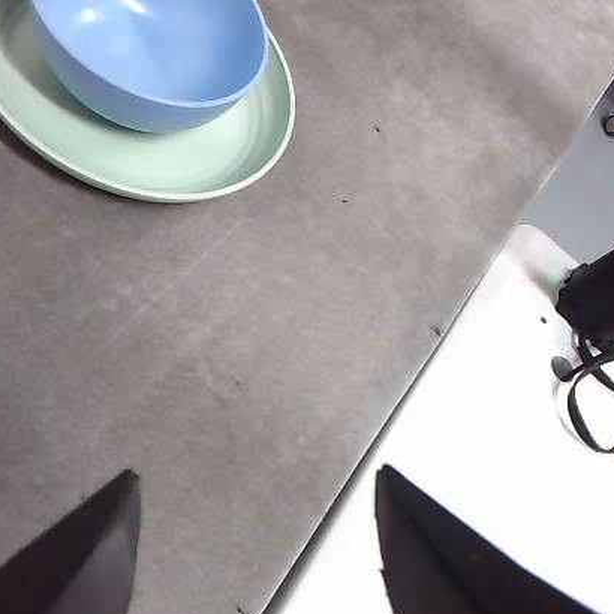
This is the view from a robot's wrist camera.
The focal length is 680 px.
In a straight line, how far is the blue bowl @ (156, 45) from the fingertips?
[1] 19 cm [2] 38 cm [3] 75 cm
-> 2
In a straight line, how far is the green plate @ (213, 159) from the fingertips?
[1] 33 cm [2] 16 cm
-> 1
